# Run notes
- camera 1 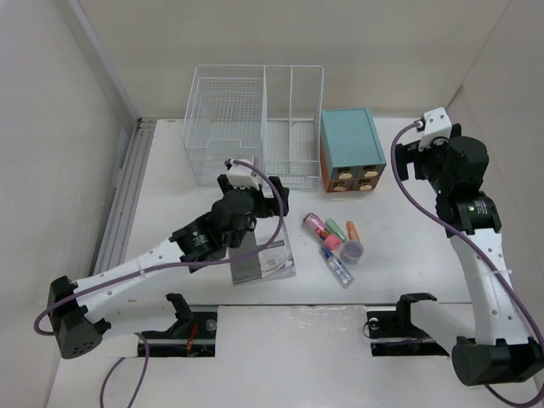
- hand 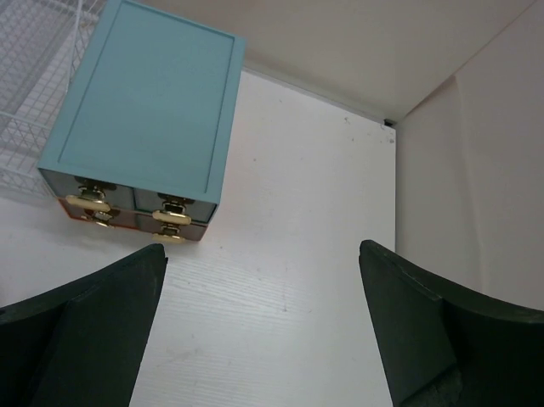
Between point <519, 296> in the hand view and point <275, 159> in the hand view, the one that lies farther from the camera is point <275, 159> in the hand view.
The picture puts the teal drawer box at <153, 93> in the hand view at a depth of 353mm.
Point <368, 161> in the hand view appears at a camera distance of 618mm.
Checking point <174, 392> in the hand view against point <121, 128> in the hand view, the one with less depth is point <121, 128> in the hand view.
